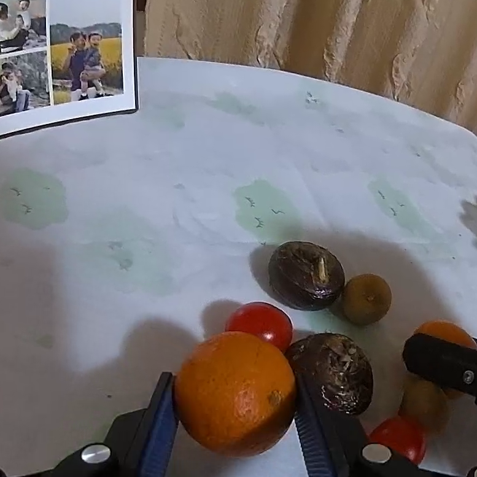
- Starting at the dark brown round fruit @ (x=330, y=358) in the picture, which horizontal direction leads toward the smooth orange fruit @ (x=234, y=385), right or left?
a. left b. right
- a
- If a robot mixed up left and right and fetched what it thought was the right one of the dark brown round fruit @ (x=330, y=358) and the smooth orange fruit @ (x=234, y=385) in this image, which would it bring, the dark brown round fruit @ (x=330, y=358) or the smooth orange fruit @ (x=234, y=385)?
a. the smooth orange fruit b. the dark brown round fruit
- a
